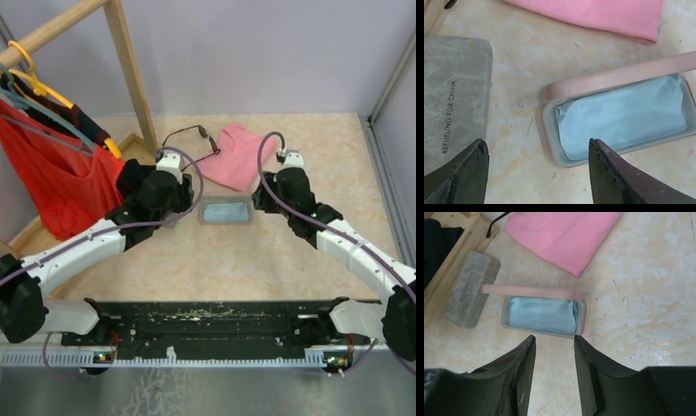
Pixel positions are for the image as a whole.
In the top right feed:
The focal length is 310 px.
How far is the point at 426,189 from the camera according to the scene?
8.4cm

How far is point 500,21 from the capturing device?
0.339 meters

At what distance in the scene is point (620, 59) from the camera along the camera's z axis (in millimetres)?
353

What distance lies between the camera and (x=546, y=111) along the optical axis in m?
0.310

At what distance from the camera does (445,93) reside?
27.6cm

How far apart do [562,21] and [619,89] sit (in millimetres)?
102

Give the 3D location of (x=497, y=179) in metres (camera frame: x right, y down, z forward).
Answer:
(-0.061, 0.076, 0.299)

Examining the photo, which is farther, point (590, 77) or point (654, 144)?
point (654, 144)

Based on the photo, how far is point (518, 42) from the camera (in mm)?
337

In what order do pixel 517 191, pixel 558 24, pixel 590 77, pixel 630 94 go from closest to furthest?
pixel 590 77 → pixel 517 191 → pixel 630 94 → pixel 558 24

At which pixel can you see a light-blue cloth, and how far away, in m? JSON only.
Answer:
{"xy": [628, 114], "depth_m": 0.329}

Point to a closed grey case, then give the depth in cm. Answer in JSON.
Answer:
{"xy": [448, 107], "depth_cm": 27.4}

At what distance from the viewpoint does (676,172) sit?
0.332 m

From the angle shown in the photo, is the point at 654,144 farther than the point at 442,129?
Yes

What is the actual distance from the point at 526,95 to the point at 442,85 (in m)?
0.087

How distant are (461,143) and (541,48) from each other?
0.136 m

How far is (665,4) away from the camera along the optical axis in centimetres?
38.0

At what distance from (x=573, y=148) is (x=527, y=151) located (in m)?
0.047

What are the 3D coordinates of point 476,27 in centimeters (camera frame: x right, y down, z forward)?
(-9.1, -8.1, 33.3)

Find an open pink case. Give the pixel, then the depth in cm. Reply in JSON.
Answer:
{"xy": [636, 74], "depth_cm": 25.8}
